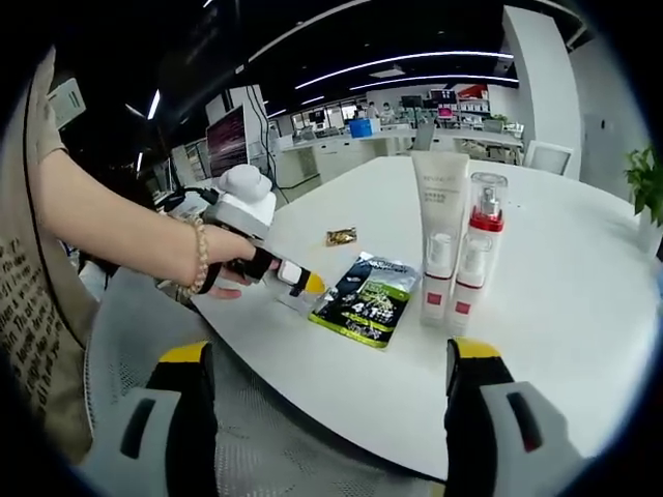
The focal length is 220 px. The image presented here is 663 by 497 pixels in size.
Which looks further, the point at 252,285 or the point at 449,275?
the point at 252,285

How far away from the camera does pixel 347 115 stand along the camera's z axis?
4.966 m

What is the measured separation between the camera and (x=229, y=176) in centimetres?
20.6

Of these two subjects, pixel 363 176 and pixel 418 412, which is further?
pixel 363 176

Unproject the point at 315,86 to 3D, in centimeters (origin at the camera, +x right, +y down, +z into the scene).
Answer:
(-35.8, -419.9, 452.6)

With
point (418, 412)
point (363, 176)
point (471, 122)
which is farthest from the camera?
point (471, 122)

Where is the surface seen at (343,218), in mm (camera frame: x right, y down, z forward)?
(35, -71, 535)

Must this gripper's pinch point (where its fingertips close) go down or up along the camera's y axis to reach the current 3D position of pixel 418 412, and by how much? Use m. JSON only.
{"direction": "down", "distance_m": 0.099}

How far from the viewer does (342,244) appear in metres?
0.433

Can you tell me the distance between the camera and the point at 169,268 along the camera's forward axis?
15.1 cm

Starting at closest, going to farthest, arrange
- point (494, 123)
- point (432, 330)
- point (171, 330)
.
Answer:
point (432, 330), point (171, 330), point (494, 123)

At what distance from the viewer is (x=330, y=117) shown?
16.311ft

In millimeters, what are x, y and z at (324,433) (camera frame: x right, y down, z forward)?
(-4, 187, 159)

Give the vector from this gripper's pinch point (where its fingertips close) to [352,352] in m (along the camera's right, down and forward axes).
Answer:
(0.016, 0.065, 0.100)

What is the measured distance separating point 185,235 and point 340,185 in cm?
68.8

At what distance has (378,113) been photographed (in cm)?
484.3

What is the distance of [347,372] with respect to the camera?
0.207 metres

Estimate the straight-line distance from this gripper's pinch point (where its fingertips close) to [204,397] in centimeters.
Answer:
9.1

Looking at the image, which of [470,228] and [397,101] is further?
[397,101]

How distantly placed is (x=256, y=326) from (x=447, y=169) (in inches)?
12.30

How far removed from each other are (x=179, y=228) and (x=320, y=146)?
9.920ft

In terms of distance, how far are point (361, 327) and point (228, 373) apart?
7.47 inches

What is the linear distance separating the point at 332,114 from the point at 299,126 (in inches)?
35.75

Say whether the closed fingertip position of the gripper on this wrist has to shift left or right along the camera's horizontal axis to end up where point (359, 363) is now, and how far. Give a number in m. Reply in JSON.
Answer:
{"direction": "right", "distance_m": 0.022}

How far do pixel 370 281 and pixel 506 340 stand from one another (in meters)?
0.213

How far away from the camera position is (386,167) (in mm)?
914

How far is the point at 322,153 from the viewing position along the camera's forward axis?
2871mm
